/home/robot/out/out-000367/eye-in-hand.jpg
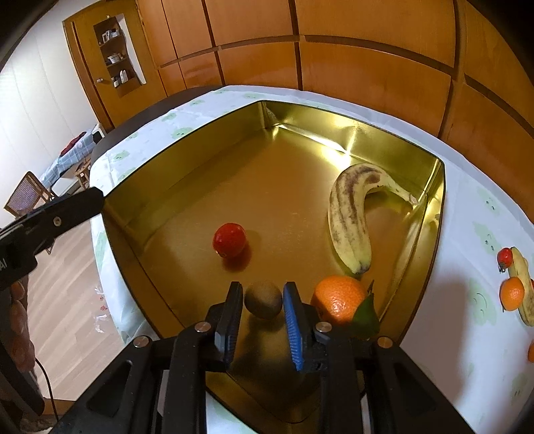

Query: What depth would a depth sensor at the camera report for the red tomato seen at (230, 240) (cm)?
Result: 16.2 centimetres
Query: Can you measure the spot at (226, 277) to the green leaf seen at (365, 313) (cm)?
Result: 11.4 centimetres
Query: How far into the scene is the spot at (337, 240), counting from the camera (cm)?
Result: 15.0 centimetres
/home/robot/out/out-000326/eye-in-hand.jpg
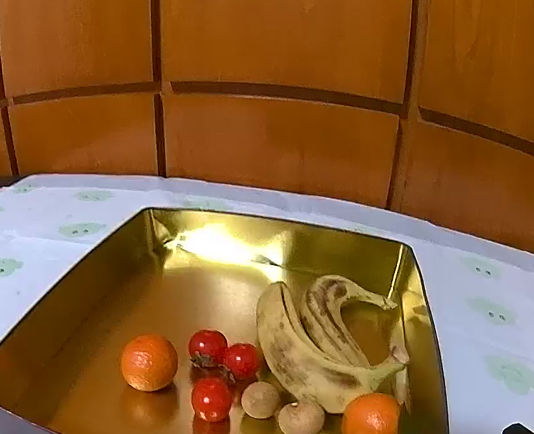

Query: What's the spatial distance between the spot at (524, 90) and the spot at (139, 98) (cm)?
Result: 59.4 centimetres
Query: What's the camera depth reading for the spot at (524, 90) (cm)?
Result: 47.0 centimetres
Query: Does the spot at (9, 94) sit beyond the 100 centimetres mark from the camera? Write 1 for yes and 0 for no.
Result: 0
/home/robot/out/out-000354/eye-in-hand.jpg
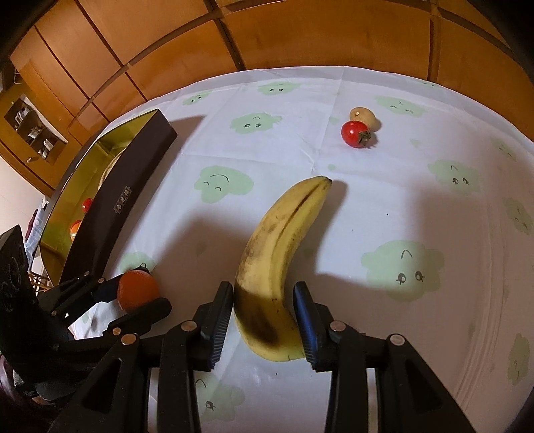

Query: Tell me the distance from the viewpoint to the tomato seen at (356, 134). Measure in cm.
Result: 15.7 centimetres
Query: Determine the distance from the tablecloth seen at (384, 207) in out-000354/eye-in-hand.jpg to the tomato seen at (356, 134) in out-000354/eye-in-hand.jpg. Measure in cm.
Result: 7.2 centimetres
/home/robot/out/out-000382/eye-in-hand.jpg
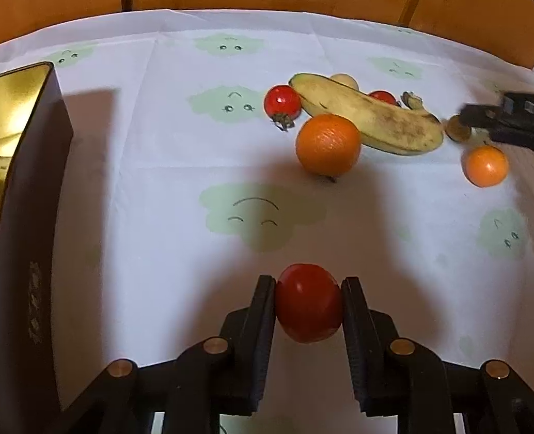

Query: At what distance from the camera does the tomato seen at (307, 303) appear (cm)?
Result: 10.9 centimetres
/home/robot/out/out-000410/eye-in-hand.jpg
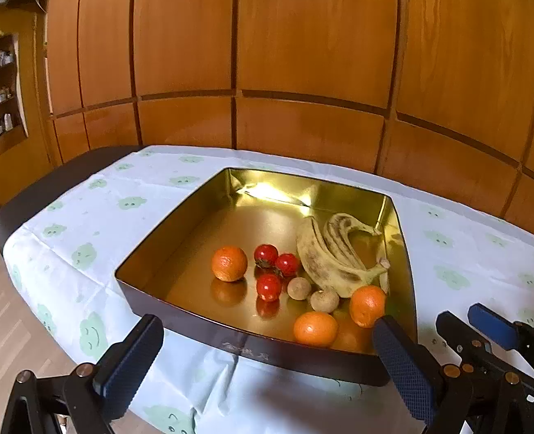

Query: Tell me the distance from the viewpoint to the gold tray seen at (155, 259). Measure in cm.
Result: 27.1 centimetres
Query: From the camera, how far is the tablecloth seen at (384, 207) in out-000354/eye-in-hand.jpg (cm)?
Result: 14.1 centimetres
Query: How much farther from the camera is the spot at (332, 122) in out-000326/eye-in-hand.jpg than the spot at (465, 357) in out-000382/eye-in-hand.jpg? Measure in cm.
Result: 43.9 centimetres
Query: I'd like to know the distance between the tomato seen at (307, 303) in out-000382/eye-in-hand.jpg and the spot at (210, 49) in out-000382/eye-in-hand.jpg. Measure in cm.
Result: 25.1 centimetres
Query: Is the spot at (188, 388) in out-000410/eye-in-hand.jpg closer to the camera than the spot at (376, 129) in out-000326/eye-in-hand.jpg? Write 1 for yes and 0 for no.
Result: 1
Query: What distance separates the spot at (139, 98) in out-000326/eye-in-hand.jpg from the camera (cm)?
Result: 63.4 centimetres
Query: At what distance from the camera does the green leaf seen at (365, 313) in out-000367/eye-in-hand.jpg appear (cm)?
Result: 9.6 centimetres
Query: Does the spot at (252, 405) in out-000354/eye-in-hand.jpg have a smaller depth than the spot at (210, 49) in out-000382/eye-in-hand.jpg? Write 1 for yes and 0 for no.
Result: 1
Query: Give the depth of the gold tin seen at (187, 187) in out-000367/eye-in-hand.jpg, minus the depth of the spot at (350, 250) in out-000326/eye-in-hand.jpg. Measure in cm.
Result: -14.4 centimetres
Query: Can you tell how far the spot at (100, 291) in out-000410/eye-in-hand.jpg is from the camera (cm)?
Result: 24.8 centimetres
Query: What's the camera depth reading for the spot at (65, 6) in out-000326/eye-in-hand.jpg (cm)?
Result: 58.9 centimetres
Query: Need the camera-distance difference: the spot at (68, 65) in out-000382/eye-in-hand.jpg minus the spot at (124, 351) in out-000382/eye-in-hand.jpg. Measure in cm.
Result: 11.0 centimetres
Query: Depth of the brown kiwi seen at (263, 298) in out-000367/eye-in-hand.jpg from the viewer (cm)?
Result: 11.3 centimetres
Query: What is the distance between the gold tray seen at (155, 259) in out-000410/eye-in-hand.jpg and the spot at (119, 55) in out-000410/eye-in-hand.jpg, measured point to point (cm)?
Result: 80.2 centimetres
